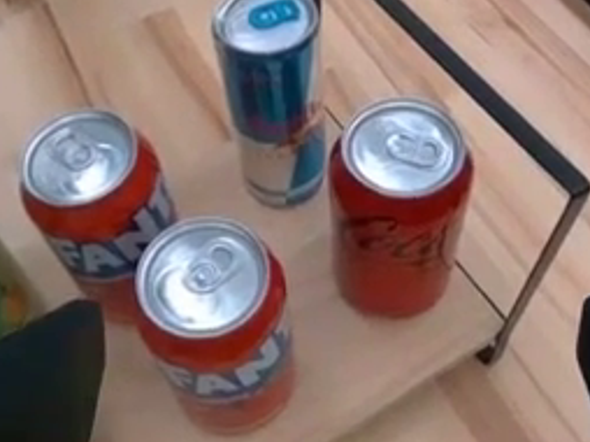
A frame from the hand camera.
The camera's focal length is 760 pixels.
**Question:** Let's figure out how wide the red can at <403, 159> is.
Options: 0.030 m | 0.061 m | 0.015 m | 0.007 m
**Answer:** 0.061 m

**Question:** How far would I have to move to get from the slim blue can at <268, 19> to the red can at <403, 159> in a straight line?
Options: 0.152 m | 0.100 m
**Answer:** 0.100 m

